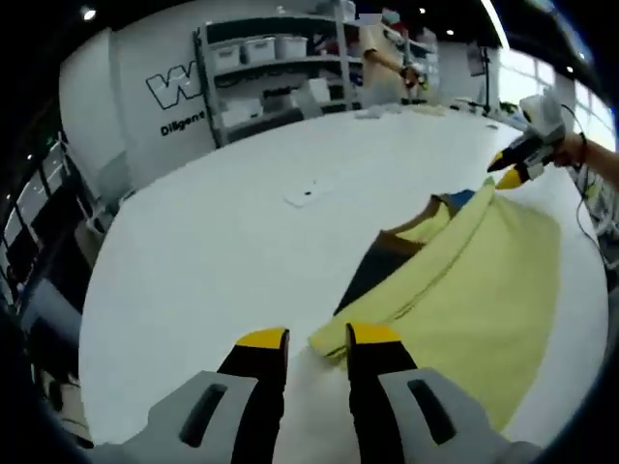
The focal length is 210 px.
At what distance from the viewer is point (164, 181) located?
558 mm

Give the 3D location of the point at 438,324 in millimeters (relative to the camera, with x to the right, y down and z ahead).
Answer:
(98, 73, 128)

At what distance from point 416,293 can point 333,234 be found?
4.59 inches

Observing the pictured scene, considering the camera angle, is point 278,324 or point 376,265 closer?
point 278,324

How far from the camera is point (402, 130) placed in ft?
1.917

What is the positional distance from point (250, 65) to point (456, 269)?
2.009 meters

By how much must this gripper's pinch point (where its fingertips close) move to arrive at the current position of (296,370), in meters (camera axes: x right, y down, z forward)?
(-0.010, 0.053, 0.003)

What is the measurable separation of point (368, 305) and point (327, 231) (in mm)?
113

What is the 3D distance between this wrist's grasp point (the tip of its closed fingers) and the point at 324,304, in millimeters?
49

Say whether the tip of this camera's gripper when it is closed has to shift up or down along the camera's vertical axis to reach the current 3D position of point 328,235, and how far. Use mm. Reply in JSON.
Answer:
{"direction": "up", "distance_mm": 46}

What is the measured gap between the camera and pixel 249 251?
0.234m

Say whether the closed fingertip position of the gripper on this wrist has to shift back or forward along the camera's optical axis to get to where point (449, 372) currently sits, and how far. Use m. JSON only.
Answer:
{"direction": "back", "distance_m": 0.031}

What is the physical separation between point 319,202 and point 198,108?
2.318 meters

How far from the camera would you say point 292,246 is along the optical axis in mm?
232

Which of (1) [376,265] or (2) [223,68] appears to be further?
(2) [223,68]

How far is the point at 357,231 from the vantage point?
23.4 cm

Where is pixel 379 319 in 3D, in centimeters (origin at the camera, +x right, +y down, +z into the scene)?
(5.0, 6.6, 13.9)

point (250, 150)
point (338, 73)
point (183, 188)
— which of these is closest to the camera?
point (183, 188)

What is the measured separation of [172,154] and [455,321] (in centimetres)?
252.1

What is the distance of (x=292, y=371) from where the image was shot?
0.127 meters

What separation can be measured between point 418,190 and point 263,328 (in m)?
0.280

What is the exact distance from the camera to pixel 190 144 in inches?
72.69

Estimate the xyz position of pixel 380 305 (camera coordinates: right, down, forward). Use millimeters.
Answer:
(52, 58, 147)

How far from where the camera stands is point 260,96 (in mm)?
2056

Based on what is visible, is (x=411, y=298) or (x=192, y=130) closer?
(x=411, y=298)

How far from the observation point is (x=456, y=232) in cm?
19.4

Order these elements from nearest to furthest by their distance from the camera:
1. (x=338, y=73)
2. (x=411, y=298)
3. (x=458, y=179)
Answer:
(x=411, y=298), (x=458, y=179), (x=338, y=73)
